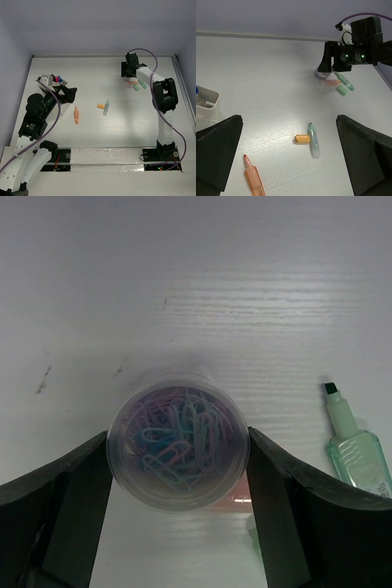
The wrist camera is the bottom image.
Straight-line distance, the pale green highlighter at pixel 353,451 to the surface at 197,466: 3.8 inches.
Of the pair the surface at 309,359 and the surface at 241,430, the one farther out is the surface at 309,359.
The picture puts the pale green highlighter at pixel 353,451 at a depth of 7.0 inches.
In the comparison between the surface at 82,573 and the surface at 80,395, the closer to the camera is the surface at 82,573.
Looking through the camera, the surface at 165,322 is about 6.9 inches away.
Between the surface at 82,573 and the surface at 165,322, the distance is 4.9 inches.
